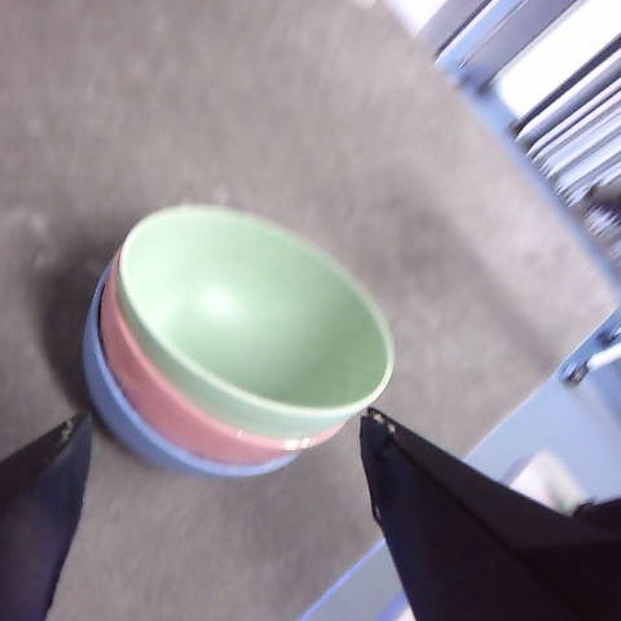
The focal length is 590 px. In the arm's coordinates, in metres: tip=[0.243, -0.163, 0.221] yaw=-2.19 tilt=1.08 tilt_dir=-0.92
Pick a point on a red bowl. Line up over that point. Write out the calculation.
Red bowl: pixel (142, 390)
Spot straight below the gripper: (13, 602)
Gap right in the image: about 0.020 m
Gap up in the image: about 0.073 m
Image right, in the arm's axes = (cos(yaw), sin(yaw)) = (cos(-2.19), sin(-2.19)) = (-0.580, -0.814)
Image up, in the arm's axes = (-sin(yaw), cos(yaw)) = (0.814, -0.580)
Move = gap right * image right + gap up * image up = 0.020 * (-0.580, -0.814) + 0.073 * (0.814, -0.580) = (0.048, -0.059) m
New position = tip + move = (0.243, -0.163) + (0.048, -0.059) = (0.291, -0.222) m
Distance to move = sqrt(0.048^2 + (-0.059)^2) = 0.076 m
Lined up to begin with (within 0.02 m)? 0.076 >= 0.02, so no
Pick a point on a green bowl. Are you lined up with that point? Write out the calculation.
Green bowl: pixel (250, 317)
Spot straight below the gripper: (13, 602)
Gap right in the image: about 0.104 m
Gap up in the image: about 0.170 m
Image right, in the arm's axes = (cos(yaw), sin(yaw)) = (cos(-2.19), sin(-2.19)) = (-0.580, -0.814)
Image up, in the arm's axes = (-sin(yaw), cos(yaw)) = (0.814, -0.580)
Move = gap right * image right + gap up * image up = 0.104 * (-0.580, -0.814) + 0.170 * (0.814, -0.580) = (0.078, -0.183) m
New position = tip + move = (0.243, -0.163) + (0.078, -0.183) = (0.321, -0.346) m
Distance to move = sqrt(0.078^2 + (-0.183)^2) = 0.199 m
Lined up (within 0.02 m)? 0.199 >= 0.02, so no
